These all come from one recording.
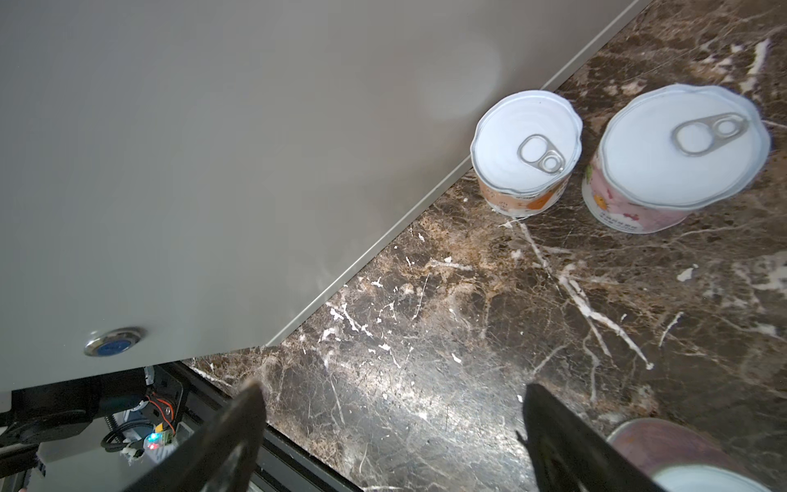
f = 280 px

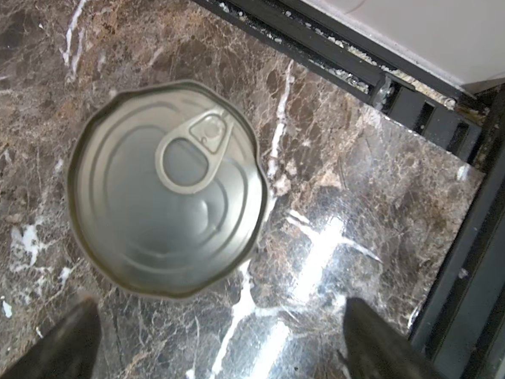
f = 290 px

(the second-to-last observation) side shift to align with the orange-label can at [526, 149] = 0.100 m to the right.
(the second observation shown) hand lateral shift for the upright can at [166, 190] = 0.018 m to the left.
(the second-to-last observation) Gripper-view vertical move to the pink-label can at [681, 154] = Up.
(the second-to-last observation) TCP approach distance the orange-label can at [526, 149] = 0.144 m.
